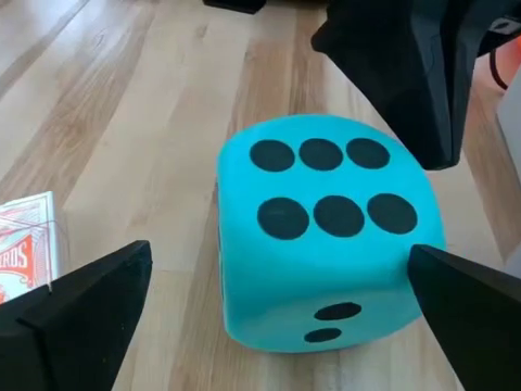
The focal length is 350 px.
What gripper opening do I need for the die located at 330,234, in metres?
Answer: about 0.073 m
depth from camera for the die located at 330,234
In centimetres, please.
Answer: about 10.9 cm
